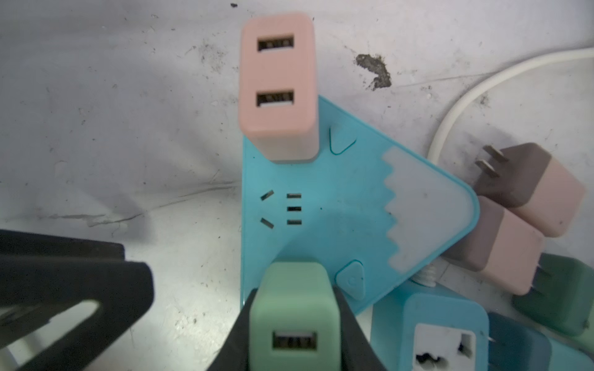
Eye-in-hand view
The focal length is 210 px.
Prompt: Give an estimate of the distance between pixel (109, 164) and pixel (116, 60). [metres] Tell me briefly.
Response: The Euclidean distance from pixel (109, 164) to pixel (116, 60) measures 0.070 metres.

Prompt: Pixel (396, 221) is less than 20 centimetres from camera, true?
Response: yes

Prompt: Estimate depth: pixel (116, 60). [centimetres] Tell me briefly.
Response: Looking through the camera, pixel (116, 60) is about 14.7 centimetres away.

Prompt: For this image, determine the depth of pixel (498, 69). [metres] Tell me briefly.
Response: From where the picture was taken, pixel (498, 69) is about 0.167 metres away.

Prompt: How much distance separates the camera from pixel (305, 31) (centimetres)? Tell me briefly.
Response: Pixel (305, 31) has a depth from the camera of 6.8 centimetres.

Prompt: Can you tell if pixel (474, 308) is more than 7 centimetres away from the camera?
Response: yes

